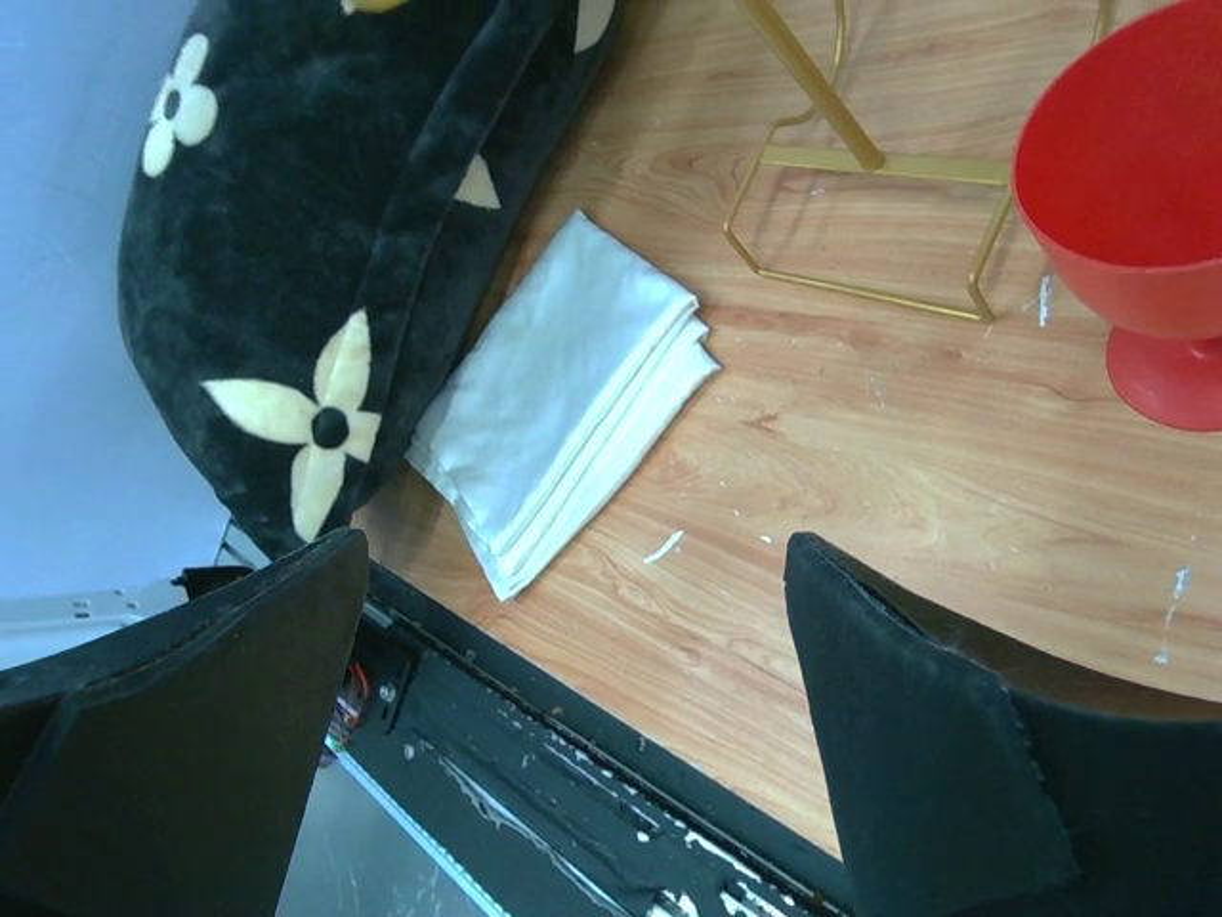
<question>Tell me the width of the white cloth in the real world.
a. 15.2 cm
b. 55.9 cm
c. 36.2 cm
d. 23.5 cm</question>
<answer>d. 23.5 cm</answer>
